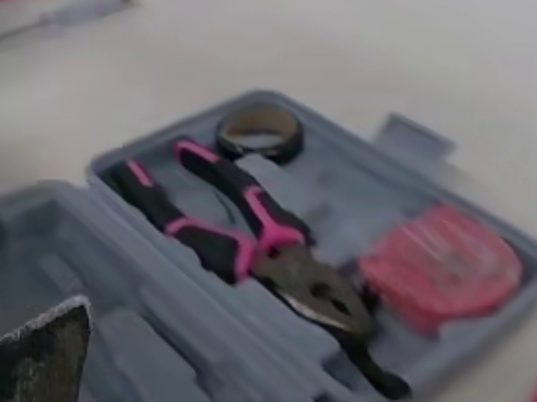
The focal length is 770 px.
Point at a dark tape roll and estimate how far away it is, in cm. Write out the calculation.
Position in the image: (265, 127)
Endpoints: (218, 128), (303, 135)
Apparent size = √((303 - 218)² + (135 - 128)²) = 85 px
Actual size ≈ 4.3 cm
Distance = focal length × actual size / apparent size = 770 × 4.3 / 85 = 39.0 cm
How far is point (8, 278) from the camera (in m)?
0.319
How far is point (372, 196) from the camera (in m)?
0.361
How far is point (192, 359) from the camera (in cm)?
28.4
